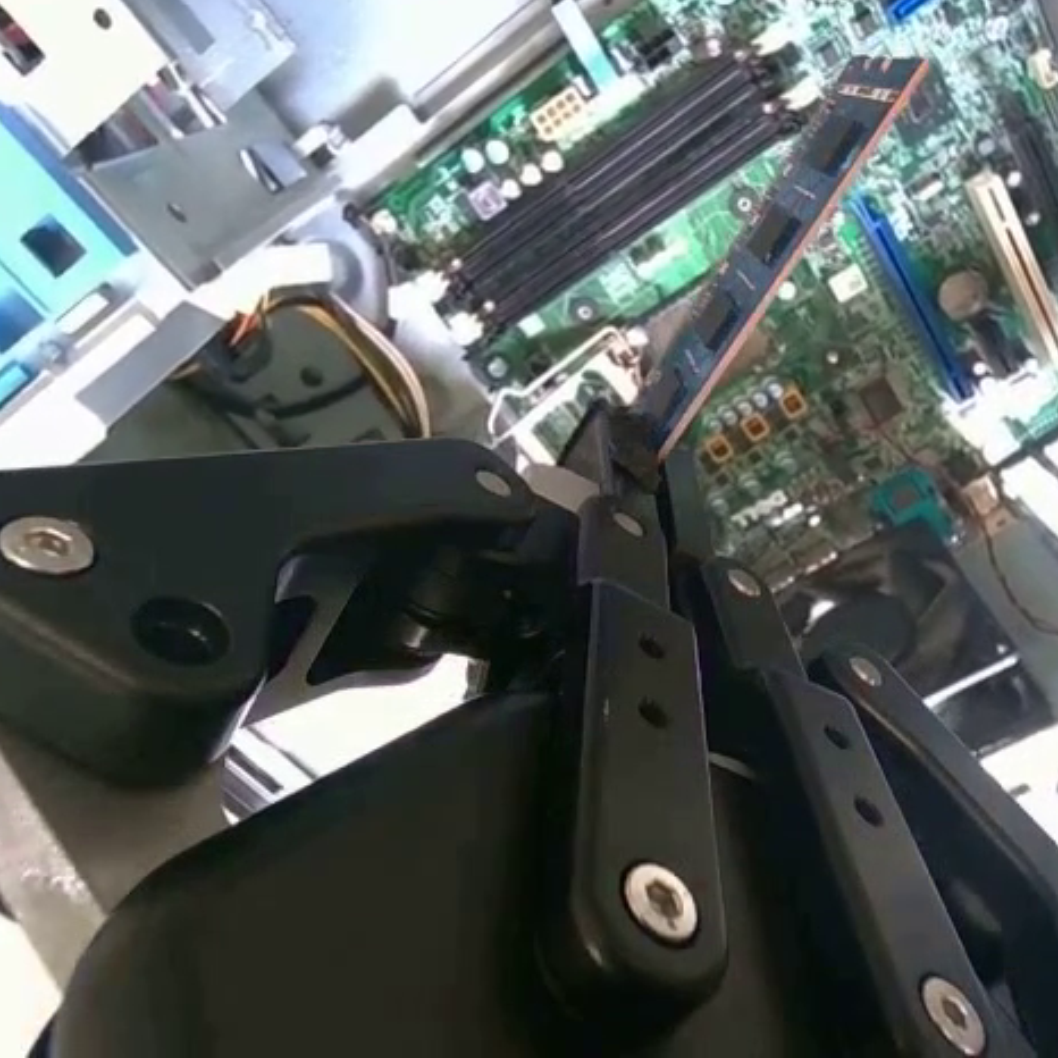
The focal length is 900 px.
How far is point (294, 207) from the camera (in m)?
0.286
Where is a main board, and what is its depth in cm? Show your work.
Pixel: (968, 307)
Edge pixels: (630, 11), (978, 473)
Span in the image = sqrt((978 - 630)^2 + (473 - 11)^2) = 578 px
Physical span ≈ 23.9 cm
Depth = focal length * physical span / span in the image = 900 * 23.9 / 578 = 37.2 cm
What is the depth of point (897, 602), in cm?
33.3
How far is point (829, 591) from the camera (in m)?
0.359
